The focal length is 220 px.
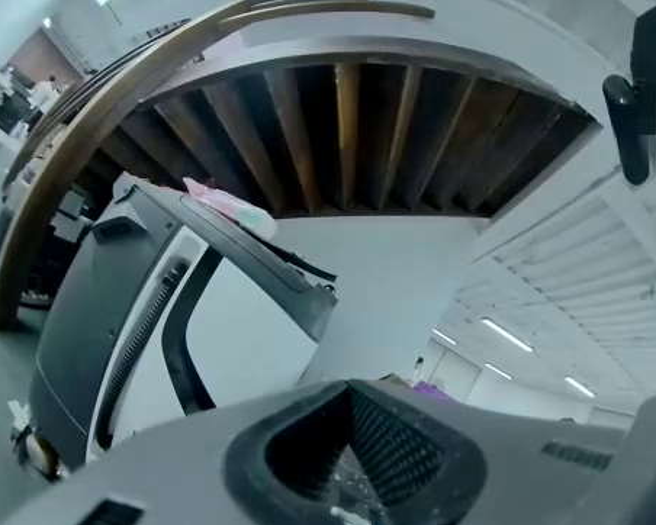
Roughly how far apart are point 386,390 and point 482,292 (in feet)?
12.347

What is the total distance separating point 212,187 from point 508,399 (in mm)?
7119

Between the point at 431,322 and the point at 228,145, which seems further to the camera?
the point at 431,322

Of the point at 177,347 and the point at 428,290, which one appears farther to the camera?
the point at 428,290

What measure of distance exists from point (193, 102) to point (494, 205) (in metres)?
2.247

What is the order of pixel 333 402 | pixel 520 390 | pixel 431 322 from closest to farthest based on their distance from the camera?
pixel 333 402
pixel 431 322
pixel 520 390

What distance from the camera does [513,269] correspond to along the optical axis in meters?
2.136

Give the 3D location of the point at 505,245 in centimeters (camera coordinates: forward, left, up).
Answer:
(167.2, -164.7, 17.5)

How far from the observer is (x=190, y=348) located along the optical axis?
1.188 ft

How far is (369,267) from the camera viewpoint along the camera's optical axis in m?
1.684

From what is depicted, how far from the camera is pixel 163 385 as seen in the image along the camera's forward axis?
333 mm

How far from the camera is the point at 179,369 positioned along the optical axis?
0.348 metres

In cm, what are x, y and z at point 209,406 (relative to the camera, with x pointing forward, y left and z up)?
(35.2, 23.5, -27.6)

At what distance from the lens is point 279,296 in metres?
0.418

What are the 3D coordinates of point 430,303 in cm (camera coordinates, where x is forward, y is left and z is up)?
(160.2, -80.8, -32.6)

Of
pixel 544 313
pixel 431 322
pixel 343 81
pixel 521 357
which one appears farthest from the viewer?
pixel 521 357

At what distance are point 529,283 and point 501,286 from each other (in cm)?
42.8

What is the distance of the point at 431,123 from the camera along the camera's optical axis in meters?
0.963

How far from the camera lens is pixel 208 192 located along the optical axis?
585mm

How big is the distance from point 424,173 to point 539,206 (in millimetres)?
872

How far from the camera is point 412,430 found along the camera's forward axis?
6.0 cm

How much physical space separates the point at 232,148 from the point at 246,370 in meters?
1.243
